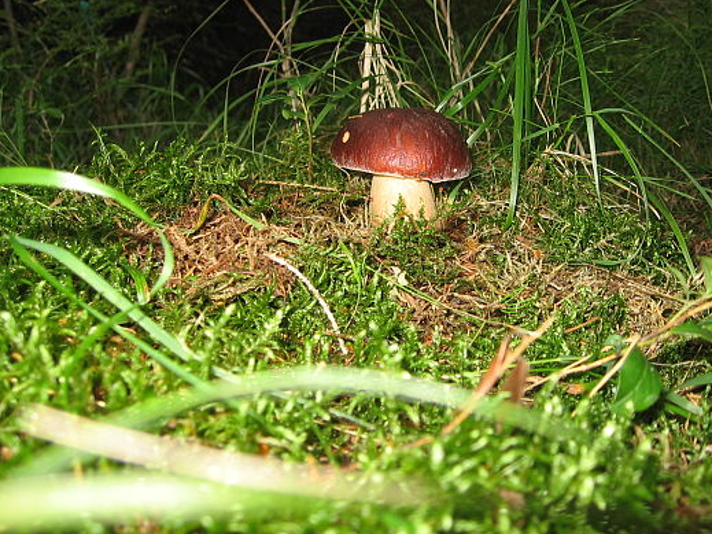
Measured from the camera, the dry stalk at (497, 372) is 21.4cm away.
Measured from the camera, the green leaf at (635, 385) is 24.0cm away.
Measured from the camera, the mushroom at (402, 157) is 36.0cm away.
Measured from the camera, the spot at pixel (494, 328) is 31.3cm away.
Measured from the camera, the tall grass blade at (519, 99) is 35.2cm away.
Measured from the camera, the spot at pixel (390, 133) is 36.3cm away.
